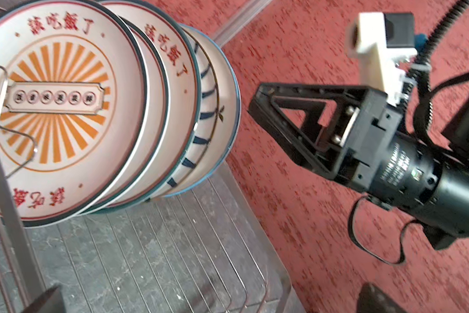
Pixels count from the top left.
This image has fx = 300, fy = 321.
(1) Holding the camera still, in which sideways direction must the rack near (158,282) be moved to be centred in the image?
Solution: right
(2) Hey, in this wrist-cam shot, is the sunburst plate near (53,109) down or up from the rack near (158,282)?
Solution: up
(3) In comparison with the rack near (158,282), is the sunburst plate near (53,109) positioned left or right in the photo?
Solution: left
